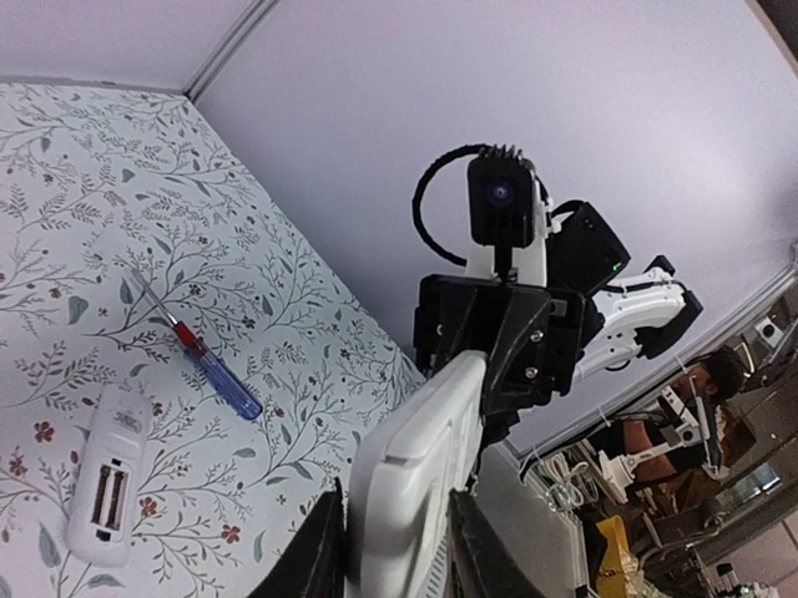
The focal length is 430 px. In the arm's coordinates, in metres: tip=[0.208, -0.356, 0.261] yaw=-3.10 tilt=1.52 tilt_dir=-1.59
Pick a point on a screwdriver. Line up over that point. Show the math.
Screwdriver: at (226, 383)
Where the gripper would land: (396, 508)
Error right in the picture ~ 0.014 m, after correcting for the viewing angle (in raw pixels, the point is left of the landing spot)
Error up in the picture ~ 0.229 m
Picture right, in the arm's axes = (cos(yaw), sin(yaw)) = (cos(-3.10), sin(-3.10)) = (-0.999, -0.042)
Picture up, in the arm's axes = (-sin(yaw), cos(yaw)) = (0.042, -0.999)
Move = error right * picture right + error up * picture up = 0.014 * (-0.999, -0.042) + 0.229 * (0.042, -0.999) = (-0.004, -0.229) m
New position = tip + move = (0.208, -0.356) + (-0.004, -0.229) = (0.204, -0.585) m
Length of the move = sqrt((-0.004)**2 + (-0.229)**2) = 0.229 m
Lined up before the move (within 0.02 m)? 0.229 >= 0.02, so no
